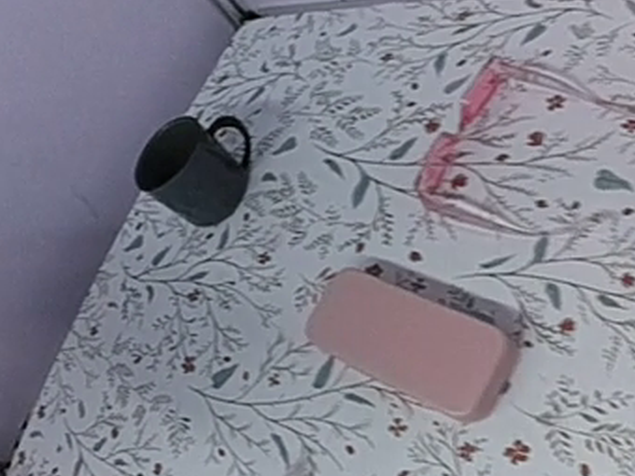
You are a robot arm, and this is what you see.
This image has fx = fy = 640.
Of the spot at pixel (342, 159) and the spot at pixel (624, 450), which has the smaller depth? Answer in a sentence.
It's the spot at pixel (624, 450).
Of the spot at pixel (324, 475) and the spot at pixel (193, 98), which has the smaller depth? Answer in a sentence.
It's the spot at pixel (324, 475).
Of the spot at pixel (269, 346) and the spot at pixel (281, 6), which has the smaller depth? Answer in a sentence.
It's the spot at pixel (269, 346).
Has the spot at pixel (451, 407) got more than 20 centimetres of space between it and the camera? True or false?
true
